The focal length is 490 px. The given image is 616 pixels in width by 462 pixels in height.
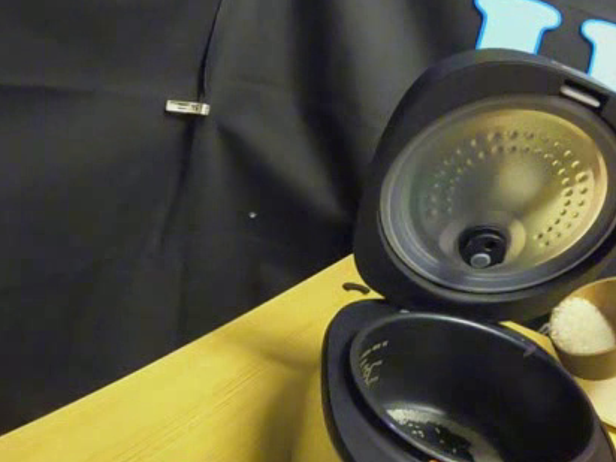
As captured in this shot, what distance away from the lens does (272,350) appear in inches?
22.58

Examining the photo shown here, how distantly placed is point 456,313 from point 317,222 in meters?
0.59

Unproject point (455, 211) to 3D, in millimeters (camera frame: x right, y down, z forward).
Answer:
(124, -19, 389)

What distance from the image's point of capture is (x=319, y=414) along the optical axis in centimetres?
29.4

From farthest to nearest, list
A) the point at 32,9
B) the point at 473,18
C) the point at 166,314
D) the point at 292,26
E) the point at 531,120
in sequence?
the point at 166,314
the point at 292,26
the point at 473,18
the point at 32,9
the point at 531,120

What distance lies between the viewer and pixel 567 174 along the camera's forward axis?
13.43 inches

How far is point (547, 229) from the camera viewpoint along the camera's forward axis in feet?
1.26

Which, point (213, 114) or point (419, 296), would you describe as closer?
point (419, 296)

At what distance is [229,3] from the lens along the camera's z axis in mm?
922

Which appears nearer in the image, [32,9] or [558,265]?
[558,265]

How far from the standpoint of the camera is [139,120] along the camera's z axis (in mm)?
873

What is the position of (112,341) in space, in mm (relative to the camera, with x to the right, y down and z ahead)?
(-446, 282, 999)

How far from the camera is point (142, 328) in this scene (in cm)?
105.8

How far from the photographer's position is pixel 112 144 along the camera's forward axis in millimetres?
841

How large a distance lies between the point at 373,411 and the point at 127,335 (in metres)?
0.90

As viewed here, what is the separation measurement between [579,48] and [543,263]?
620 millimetres

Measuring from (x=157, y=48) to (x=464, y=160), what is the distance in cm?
72.2

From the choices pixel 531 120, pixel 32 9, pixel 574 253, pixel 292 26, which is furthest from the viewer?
pixel 292 26

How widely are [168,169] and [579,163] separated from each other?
2.719 ft

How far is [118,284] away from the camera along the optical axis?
3.162 feet

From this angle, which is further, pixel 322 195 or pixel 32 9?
pixel 322 195

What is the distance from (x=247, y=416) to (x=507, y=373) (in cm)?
26.2

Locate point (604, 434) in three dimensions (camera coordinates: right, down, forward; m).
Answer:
(0.232, 0.176, 0.287)
